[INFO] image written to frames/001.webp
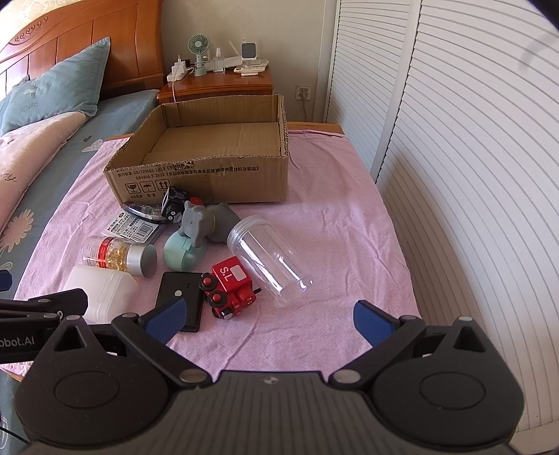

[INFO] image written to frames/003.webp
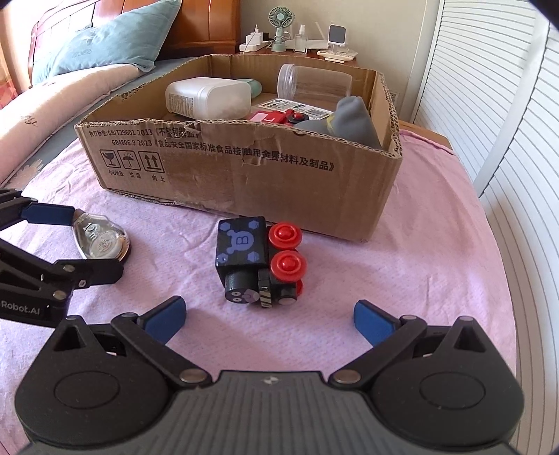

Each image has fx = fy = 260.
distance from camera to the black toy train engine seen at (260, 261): 14.0 cm
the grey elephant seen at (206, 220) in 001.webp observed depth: 26.8 cm
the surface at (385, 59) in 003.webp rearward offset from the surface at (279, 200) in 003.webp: 73.8 cm
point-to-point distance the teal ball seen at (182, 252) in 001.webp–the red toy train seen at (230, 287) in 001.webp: 7.5 cm
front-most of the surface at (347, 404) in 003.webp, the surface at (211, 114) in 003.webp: the surface at (347, 404) in 003.webp
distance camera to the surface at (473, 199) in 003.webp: 22.6 cm
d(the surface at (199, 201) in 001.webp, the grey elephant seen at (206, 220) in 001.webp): 7.1 cm
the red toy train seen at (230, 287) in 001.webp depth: 24.6 cm
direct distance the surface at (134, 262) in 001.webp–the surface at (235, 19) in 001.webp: 130.9 cm
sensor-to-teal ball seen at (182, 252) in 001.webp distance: 27.9 cm
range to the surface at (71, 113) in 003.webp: 53.2 cm
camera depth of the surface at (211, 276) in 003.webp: 16.5 cm
